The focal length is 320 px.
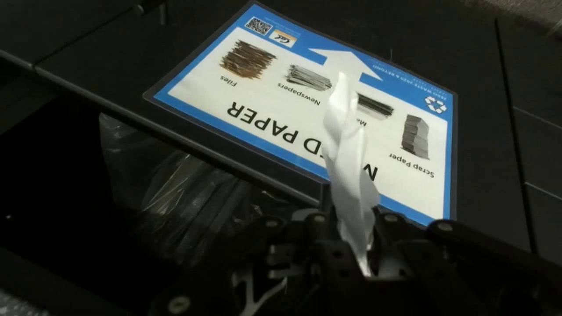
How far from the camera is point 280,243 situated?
0.120 meters

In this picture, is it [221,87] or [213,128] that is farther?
[221,87]

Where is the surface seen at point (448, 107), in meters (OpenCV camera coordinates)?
(0.198, -0.062, 0.383)

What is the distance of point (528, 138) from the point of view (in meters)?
0.384

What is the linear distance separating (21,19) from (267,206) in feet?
1.574

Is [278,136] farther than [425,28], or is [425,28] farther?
[425,28]

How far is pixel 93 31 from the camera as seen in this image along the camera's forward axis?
12.29 inches

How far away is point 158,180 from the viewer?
1.594ft

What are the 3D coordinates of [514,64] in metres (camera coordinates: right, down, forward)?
(0.363, -0.150, 0.504)

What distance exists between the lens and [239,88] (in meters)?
0.314

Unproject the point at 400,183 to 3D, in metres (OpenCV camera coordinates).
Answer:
(0.106, 0.021, 0.290)

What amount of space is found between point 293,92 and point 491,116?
25.4cm

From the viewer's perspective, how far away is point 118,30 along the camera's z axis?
1.054 ft

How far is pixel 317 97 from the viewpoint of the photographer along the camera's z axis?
0.335 m

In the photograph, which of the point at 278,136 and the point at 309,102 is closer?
the point at 278,136

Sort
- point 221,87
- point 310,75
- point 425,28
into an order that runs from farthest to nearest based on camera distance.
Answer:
point 425,28 → point 310,75 → point 221,87

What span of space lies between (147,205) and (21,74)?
260mm

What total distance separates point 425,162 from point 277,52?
198 millimetres

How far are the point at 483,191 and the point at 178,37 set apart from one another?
34.3 cm

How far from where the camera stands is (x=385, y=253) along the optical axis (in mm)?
125

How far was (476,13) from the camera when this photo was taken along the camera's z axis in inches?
23.59

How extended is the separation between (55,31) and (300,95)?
9.32 inches

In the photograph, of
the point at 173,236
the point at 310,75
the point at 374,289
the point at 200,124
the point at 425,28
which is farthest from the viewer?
the point at 173,236
